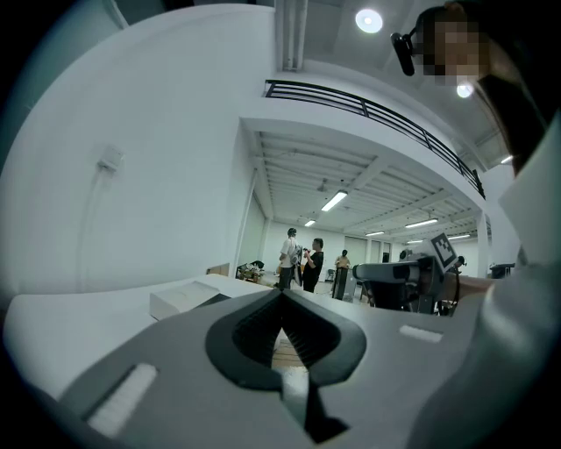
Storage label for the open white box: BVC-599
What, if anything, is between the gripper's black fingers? A small pale object appears between the fingertips, but I can't tell for sure whether it is being gripped.
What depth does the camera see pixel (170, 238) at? 69.1 cm
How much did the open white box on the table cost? I can't tell what the box cost from the photo.
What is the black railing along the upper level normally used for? Keeping people from falling
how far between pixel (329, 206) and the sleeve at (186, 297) 337.0 cm
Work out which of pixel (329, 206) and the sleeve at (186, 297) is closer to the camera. the sleeve at (186, 297)
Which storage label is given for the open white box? The open white box's storage label is BVC-599.
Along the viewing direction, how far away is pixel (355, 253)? 423.1 cm
